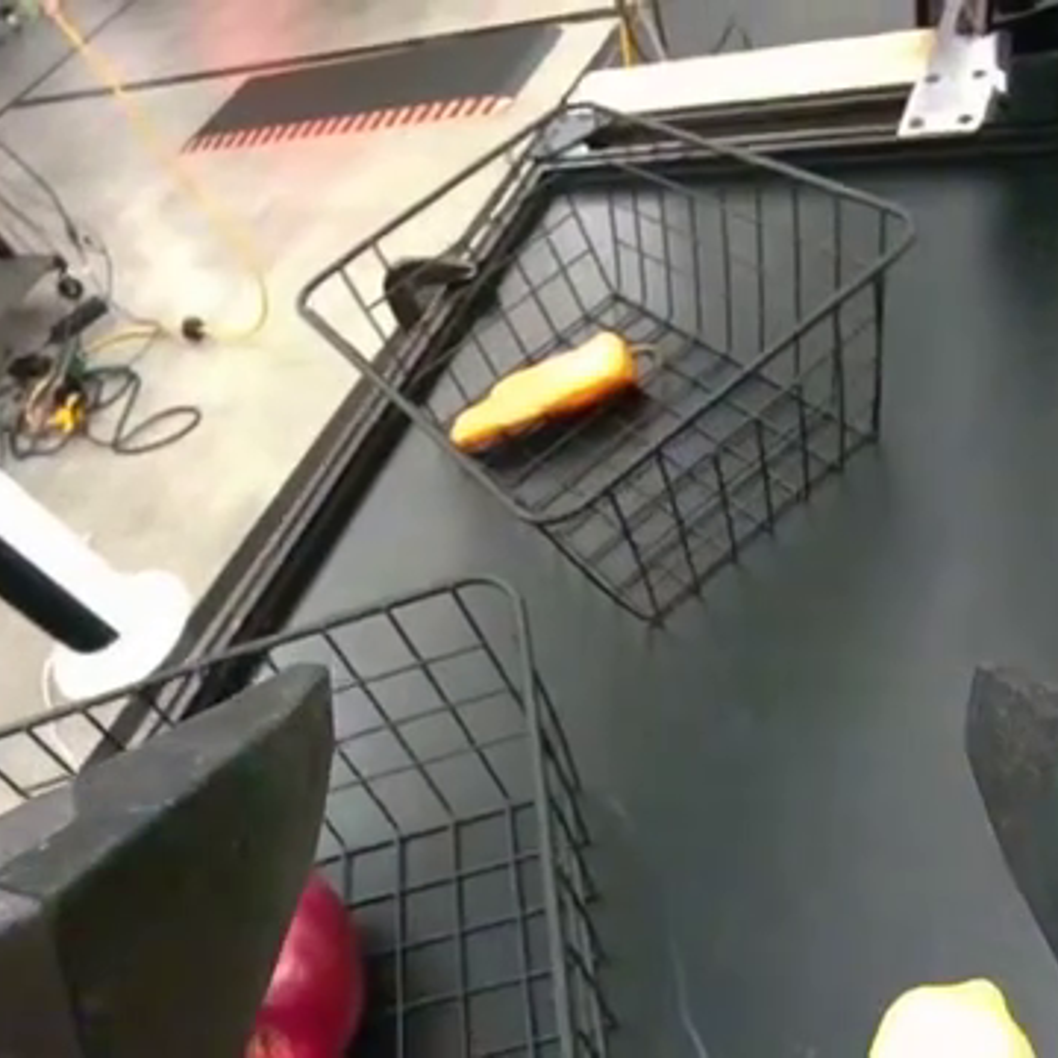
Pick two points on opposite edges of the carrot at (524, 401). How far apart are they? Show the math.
Actual size ≈ 11.9 cm
Opposite edges: (451, 433), (632, 354)
Size in the image = √((632 − 451)² + (433 − 354)²) = 197 px
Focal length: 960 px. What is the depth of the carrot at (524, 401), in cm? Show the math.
Depth = focal length × actual size / size in the image = 960 × 11.9 / 197 = 58.0 cm
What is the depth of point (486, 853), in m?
0.432
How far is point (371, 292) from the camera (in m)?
2.602
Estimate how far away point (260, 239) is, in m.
3.024
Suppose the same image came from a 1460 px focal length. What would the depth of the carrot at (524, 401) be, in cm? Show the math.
Depth = focal length × actual size / size in the image = 1460 × 11.9 / 197 = 88.2 cm
